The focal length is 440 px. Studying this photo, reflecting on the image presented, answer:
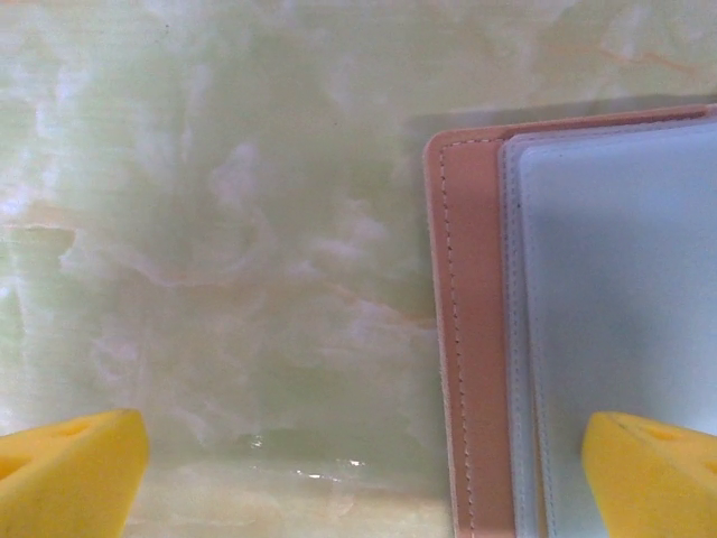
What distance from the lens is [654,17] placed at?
9.6cm

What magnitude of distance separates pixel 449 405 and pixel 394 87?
0.073 metres

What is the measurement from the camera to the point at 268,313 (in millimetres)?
104

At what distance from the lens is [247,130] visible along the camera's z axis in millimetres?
101

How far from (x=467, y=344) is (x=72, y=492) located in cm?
7.7

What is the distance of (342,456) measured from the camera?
106 millimetres

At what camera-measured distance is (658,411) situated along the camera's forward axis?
9.4 cm

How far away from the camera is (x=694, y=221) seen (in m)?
0.088

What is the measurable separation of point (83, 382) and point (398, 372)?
7.7 centimetres

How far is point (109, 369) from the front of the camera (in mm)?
107

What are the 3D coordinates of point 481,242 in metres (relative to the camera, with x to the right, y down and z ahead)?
(0.026, -0.006, 0.093)

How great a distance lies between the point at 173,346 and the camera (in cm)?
10.5

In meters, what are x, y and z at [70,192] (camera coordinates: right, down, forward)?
(-0.068, -0.018, 0.103)

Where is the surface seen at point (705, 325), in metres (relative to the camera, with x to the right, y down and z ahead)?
(0.072, 0.012, 0.091)

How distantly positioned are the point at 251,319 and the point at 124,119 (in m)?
0.055

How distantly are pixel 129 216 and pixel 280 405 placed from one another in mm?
57

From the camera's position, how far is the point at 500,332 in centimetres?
9.5

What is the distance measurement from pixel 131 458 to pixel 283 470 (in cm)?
3.5
